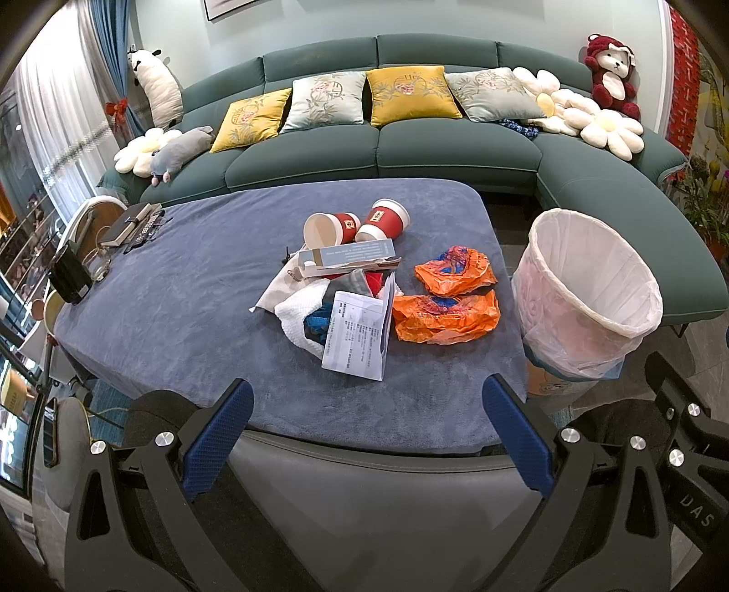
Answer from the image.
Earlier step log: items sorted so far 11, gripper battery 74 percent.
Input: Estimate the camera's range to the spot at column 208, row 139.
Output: 128.3 centimeters.
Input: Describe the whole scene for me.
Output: A grey-blue covered surface holds a heap of paper cups, cloths and papers, with crumpled orange plastic beside it. To the right is a bin with a pale liner, and behind is a long green sofa with cushions and plush toys. Dark gripper fingers with blue pads reach in from the bottom of the view.
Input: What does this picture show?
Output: It shows a gripper in front of a grey-blue covered surface with paper cups, papers, cloths and orange plastic packaging on it, with a green sofa behind.
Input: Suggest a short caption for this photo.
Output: A robot gripper faces a pile of clutter on a cloth-covered surface in a living room.
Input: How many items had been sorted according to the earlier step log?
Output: The log says 11 items had been sorted.
